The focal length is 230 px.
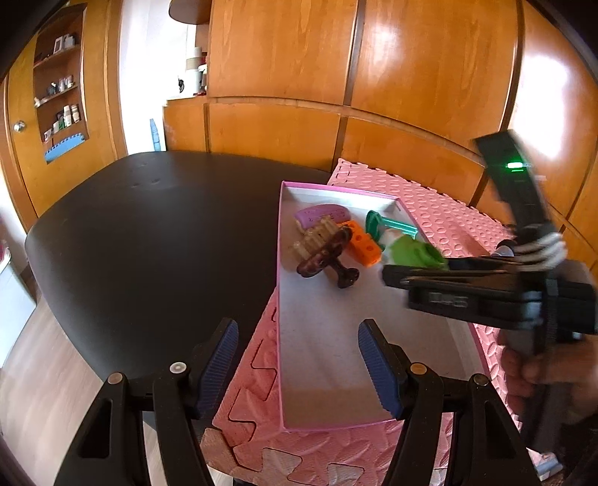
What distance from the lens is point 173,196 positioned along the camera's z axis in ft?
1.26

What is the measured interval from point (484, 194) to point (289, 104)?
21.13 inches

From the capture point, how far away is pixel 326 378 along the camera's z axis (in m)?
0.16

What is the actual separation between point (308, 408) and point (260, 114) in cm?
59.8

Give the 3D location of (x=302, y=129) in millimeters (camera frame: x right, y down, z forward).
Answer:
(12, -317, 491)

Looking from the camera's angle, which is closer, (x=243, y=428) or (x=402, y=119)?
(x=243, y=428)

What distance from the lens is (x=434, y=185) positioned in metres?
0.47

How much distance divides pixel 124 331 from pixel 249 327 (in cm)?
14.3

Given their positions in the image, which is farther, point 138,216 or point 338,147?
point 338,147

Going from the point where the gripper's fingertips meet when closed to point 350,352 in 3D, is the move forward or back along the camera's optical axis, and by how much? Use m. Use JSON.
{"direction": "forward", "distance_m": 0.046}

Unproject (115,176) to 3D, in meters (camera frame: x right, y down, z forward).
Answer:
(-0.523, -0.244, 0.472)

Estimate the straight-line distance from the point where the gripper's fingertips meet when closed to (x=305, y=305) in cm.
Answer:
7.5

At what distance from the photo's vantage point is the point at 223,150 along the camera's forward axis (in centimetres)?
58.6

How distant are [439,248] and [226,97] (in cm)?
60.7

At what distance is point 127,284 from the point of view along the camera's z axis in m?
0.23

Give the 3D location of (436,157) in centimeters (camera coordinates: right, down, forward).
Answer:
(32.3, -24.1, 42.5)

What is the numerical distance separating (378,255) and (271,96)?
46.7cm

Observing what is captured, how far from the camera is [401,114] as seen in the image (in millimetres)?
392

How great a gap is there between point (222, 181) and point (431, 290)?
1.427 feet

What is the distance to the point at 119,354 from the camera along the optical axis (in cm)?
16.8

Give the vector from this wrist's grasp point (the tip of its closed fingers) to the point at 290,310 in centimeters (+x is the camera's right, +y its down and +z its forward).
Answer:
(-0.5, 0.8, 6.8)

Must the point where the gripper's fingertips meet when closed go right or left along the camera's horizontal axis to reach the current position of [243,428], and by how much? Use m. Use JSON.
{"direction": "left", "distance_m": 0.037}

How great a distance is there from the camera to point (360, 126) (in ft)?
1.45

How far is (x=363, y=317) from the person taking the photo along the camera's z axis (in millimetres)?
202

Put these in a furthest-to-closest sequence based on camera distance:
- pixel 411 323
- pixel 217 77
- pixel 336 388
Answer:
1. pixel 217 77
2. pixel 411 323
3. pixel 336 388

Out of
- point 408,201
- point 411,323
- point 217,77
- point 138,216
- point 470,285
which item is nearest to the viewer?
point 470,285

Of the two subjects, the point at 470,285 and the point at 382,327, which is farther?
the point at 382,327
